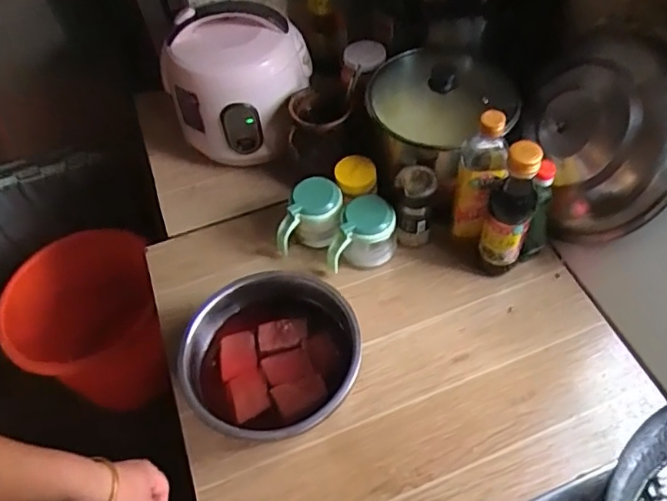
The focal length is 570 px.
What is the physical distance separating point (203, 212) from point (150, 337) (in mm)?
309

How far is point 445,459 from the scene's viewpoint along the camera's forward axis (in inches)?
27.65

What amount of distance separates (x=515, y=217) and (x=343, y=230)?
0.764 feet

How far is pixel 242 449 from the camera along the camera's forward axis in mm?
730

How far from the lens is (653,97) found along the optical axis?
72.6 cm

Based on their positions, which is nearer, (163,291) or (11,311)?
(163,291)

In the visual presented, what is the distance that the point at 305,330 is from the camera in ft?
2.549

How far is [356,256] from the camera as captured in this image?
0.836 meters

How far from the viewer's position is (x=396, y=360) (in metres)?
0.781

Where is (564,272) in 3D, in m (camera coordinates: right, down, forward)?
(0.344, 0.032, 0.831)

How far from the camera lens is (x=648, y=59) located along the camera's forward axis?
74.2cm

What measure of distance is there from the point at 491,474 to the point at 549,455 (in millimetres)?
76

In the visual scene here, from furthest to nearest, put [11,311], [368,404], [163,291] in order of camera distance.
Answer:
[11,311] → [163,291] → [368,404]

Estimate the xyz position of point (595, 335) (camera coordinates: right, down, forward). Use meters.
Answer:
(0.362, 0.118, 0.773)

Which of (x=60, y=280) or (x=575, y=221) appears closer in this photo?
(x=575, y=221)

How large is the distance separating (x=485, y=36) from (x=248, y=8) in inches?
14.13

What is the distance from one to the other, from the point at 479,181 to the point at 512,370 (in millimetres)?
259

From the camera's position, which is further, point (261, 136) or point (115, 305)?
point (115, 305)

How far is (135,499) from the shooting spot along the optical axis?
1.955 ft

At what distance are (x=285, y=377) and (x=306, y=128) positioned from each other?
1.211ft

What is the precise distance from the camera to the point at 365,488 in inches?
26.81

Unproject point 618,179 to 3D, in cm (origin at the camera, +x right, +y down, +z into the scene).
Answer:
(37.4, -9.3, 72.5)

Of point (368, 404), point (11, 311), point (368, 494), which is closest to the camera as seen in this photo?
point (368, 494)
